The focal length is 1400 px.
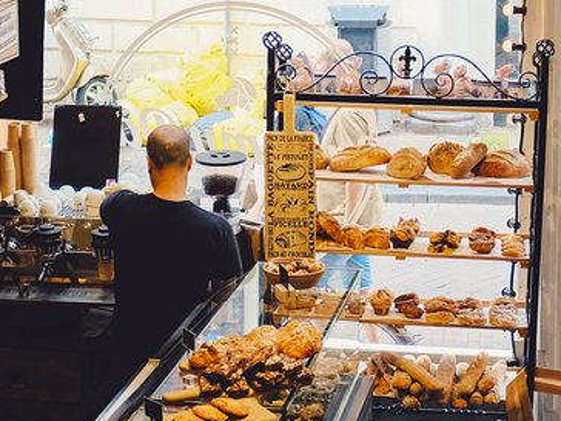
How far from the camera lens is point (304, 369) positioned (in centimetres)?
424

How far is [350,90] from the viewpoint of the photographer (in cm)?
609

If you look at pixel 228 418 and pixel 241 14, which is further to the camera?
pixel 241 14

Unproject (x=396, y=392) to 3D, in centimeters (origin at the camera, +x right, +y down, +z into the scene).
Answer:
(51, 80, 614)

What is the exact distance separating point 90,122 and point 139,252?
146 centimetres

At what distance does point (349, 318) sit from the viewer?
582cm

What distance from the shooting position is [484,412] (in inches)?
238

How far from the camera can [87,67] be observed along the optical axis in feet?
23.5

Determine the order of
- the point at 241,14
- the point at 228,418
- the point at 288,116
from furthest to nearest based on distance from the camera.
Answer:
the point at 241,14, the point at 288,116, the point at 228,418

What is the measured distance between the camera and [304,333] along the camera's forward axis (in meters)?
4.46

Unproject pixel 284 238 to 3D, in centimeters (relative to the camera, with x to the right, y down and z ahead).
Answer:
(2, 12, 602)

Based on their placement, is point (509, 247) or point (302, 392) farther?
point (509, 247)

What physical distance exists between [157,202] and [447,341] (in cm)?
313

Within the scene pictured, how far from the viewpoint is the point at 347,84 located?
6.10m

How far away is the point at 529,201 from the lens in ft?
21.0

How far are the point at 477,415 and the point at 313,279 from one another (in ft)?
4.75

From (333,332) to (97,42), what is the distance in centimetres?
286

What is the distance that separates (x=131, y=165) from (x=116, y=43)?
650 mm

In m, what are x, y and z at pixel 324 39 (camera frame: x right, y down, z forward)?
(0.22, -0.84, 6.91)

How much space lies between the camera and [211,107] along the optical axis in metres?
7.20

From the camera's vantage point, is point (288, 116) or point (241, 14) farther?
point (241, 14)

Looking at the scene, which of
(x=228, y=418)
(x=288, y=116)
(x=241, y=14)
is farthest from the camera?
(x=241, y=14)

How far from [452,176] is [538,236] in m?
0.45
